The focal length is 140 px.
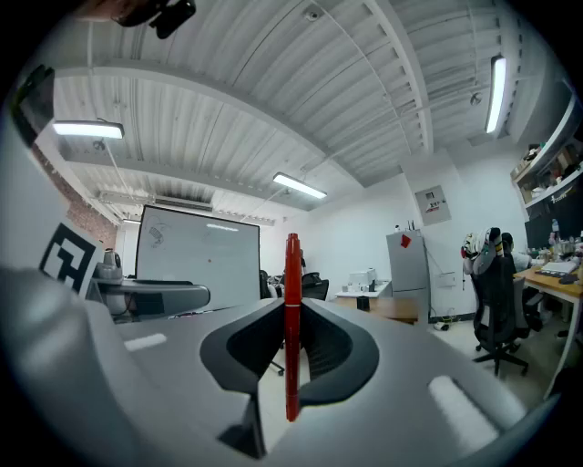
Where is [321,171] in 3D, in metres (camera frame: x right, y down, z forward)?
(0.504, -1.095, 2.387)

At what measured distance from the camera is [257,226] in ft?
4.961

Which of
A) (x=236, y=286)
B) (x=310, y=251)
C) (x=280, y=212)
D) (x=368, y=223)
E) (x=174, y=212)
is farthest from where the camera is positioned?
(x=280, y=212)

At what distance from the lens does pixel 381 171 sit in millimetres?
2312

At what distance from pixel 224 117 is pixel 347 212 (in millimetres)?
2719

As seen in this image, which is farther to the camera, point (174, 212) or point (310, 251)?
point (310, 251)

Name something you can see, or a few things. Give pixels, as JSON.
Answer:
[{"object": "red marker", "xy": [291, 320]}]

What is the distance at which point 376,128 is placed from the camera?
123.2 centimetres

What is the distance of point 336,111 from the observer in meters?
1.243

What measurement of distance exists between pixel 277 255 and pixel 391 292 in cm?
349.7

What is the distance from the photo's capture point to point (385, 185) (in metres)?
2.284

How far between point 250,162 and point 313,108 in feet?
4.056

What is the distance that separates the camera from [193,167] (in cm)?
187.1

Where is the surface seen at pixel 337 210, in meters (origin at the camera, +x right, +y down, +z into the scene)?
(1.009, -0.489, 3.063)

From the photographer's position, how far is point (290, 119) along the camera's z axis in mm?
1352

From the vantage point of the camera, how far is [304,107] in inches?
47.12

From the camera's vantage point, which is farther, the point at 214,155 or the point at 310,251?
the point at 310,251

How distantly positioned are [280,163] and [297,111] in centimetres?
93.0
